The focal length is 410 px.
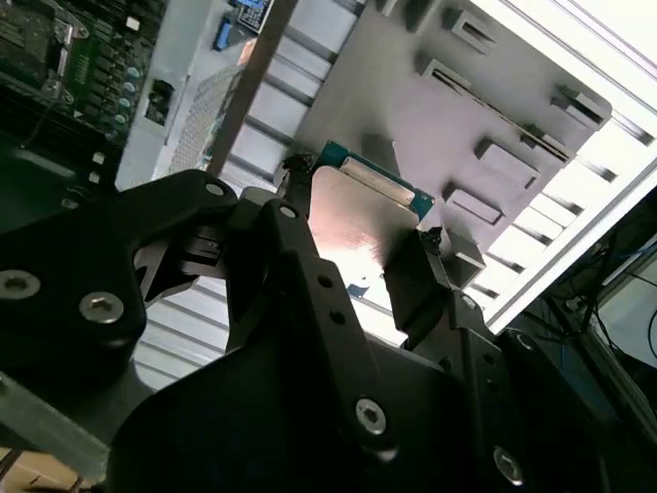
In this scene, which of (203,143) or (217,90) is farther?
(203,143)

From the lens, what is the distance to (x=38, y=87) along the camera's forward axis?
0.33 metres

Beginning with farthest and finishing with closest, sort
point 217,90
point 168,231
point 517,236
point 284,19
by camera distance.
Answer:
point 517,236 > point 284,19 > point 217,90 > point 168,231

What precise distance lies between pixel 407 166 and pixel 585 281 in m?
1.22

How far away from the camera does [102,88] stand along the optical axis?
323 mm

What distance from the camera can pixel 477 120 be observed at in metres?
0.34

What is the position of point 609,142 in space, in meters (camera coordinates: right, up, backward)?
(0.248, 0.090, -0.353)

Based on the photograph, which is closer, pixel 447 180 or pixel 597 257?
pixel 447 180

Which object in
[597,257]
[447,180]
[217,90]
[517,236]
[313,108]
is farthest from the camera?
[597,257]

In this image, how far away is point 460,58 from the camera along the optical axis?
0.32 meters

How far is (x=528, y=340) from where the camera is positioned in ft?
0.36

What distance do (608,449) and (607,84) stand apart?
13.59 inches

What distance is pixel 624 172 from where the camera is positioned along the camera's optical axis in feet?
1.20

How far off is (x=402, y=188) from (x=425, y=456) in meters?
0.10

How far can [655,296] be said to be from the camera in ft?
4.16

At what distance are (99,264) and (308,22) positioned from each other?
302 mm

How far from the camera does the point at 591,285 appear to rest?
1302 mm

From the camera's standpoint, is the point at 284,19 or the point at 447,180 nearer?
the point at 284,19

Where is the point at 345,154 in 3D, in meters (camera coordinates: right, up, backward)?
(0.006, 0.031, -0.138)

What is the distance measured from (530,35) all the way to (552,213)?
0.17 m

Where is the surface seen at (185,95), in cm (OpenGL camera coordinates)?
(-6.4, 6.8, -18.4)

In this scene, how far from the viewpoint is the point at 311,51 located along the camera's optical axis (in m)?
0.33

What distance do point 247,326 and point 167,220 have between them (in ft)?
0.10
